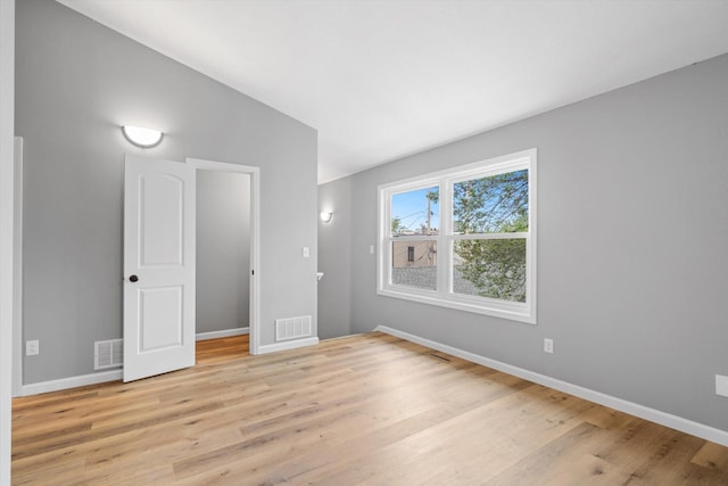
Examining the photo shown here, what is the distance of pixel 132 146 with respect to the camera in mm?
3254

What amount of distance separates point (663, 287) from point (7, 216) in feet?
11.8

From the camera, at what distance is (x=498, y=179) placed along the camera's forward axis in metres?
3.54

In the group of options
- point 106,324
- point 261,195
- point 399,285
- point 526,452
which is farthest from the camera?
point 399,285

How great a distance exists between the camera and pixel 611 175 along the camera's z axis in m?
2.61

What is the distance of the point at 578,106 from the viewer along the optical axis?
279cm

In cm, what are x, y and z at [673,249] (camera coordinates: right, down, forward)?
(208, 5, 231)

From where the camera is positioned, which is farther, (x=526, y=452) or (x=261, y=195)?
(x=261, y=195)

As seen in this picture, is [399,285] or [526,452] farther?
[399,285]

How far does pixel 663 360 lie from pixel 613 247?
82cm

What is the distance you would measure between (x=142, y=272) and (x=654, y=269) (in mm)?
4145

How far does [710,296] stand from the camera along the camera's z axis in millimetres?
2170

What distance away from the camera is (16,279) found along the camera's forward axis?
2.79m

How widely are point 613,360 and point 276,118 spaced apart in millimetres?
3974

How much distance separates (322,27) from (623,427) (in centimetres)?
353

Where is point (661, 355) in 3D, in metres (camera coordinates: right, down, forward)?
(2.04, 0.77, 2.37)

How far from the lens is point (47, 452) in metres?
2.04

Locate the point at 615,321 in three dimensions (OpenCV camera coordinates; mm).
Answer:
(1890, 589, 2580)

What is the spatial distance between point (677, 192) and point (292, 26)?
2.98 metres

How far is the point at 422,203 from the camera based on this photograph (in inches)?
176

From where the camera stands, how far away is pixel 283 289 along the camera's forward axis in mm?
4031

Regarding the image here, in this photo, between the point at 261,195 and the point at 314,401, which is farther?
the point at 261,195

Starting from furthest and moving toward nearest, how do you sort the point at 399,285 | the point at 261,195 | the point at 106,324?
the point at 399,285 > the point at 261,195 > the point at 106,324
